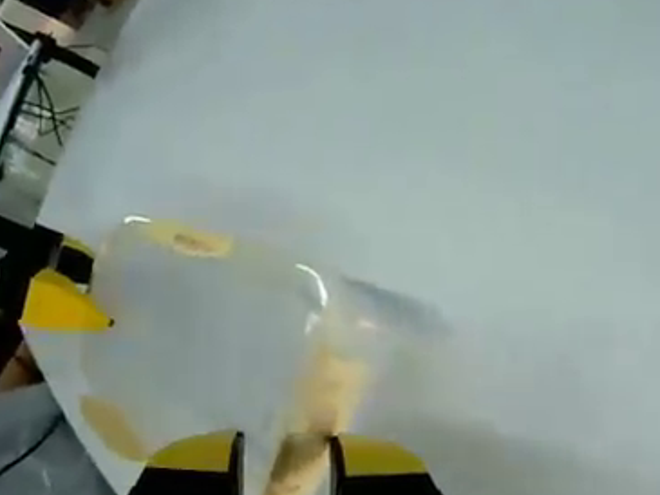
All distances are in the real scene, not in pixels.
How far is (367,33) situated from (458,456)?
26.5 cm

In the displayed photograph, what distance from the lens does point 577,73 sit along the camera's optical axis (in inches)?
6.31

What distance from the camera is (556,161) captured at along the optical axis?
0.524ft

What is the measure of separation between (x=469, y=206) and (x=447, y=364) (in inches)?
2.95

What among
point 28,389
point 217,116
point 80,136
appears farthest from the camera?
point 80,136

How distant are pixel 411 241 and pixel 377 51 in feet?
0.45

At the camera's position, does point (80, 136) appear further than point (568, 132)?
Yes

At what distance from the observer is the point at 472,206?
17.7cm

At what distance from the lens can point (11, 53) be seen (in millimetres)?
481

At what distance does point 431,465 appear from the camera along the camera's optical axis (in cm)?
15.2

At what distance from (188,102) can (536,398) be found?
36.8cm

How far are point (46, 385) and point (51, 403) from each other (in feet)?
0.12

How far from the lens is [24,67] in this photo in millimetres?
471

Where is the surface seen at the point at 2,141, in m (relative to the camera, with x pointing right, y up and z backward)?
(-0.556, 0.198, -0.464)

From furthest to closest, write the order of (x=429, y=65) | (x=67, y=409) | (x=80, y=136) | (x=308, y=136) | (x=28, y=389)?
(x=80, y=136)
(x=28, y=389)
(x=67, y=409)
(x=308, y=136)
(x=429, y=65)

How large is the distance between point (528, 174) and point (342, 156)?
0.355 ft

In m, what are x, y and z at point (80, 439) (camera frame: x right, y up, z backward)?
(-0.265, -0.209, -0.311)

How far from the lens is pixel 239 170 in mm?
271

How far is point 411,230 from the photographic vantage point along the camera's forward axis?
191 mm

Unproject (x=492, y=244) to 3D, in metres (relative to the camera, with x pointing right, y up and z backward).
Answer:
(0.076, 0.002, -0.168)

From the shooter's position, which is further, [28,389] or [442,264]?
[28,389]

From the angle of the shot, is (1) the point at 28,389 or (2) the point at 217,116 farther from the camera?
(1) the point at 28,389

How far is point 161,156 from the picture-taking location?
340 millimetres
